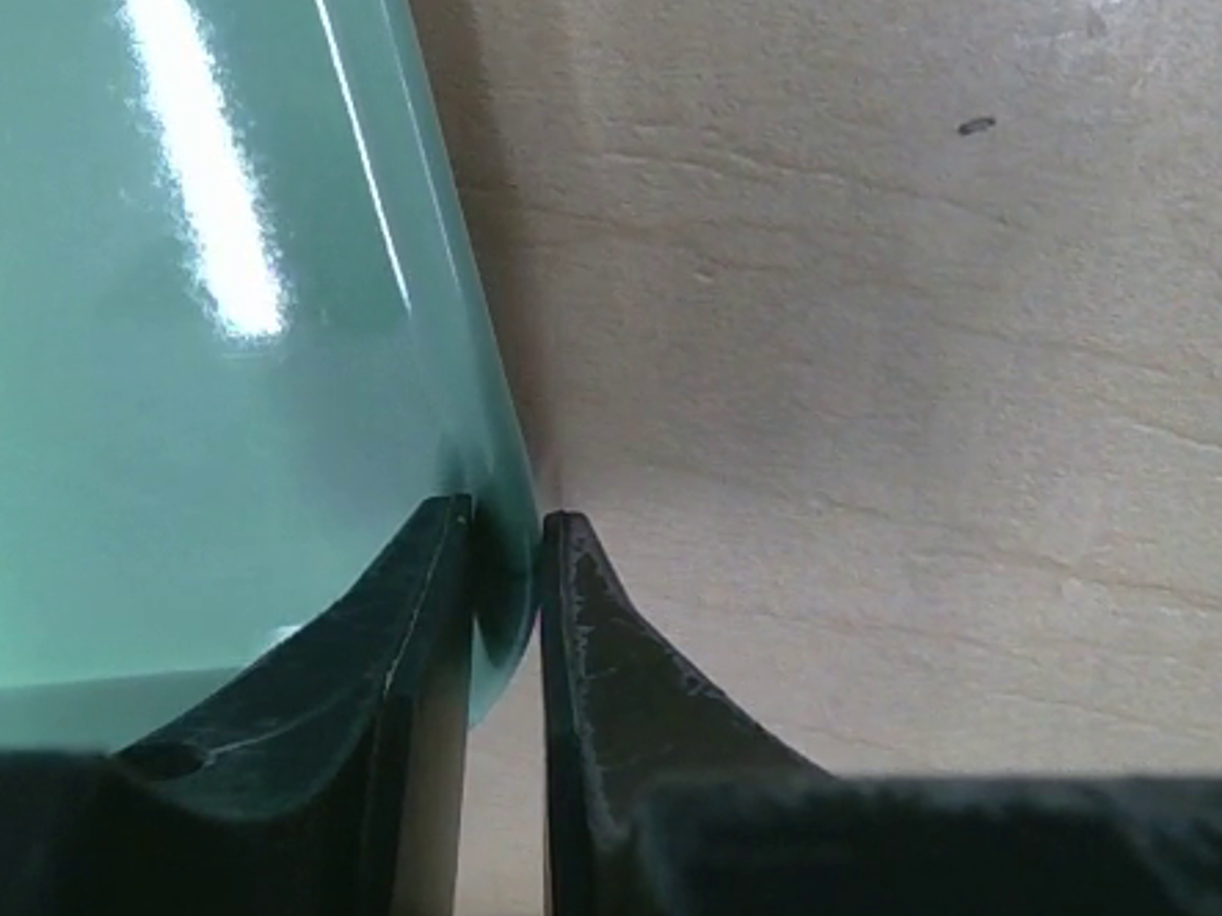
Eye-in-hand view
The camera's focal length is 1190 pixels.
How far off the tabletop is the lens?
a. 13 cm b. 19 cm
a
